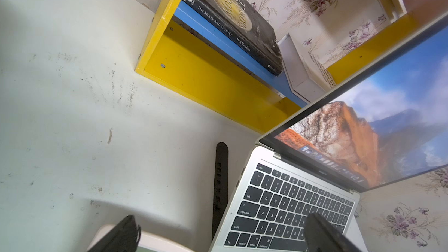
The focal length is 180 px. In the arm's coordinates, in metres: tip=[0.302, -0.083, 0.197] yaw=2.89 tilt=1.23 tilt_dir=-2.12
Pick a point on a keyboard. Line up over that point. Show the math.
Keyboard: at (291, 206)
Spot straight below the gripper: (116, 247)
Gap right in the image ≈ 0.184 m
Gap up in the image ≈ 0.048 m
Image right, in the arm's axes = (cos(yaw), sin(yaw)) = (cos(2.89), sin(2.89)) = (-0.969, 0.249)
Image up, in the arm's axes = (-sin(yaw), cos(yaw)) = (-0.249, -0.969)
Move = gap right × image right + gap up × image up = 0.184 × (-0.969, 0.249) + 0.048 × (-0.249, -0.969) = (-0.190, -0.001) m
New position = tip + move = (0.302, -0.083) + (-0.190, -0.001) = (0.112, -0.084) m
Length of the move = √((-0.190)² + (-0.001)²) = 0.190 m
Lined up already (within 0.02 m)? 0.190 ≥ 0.02, so no
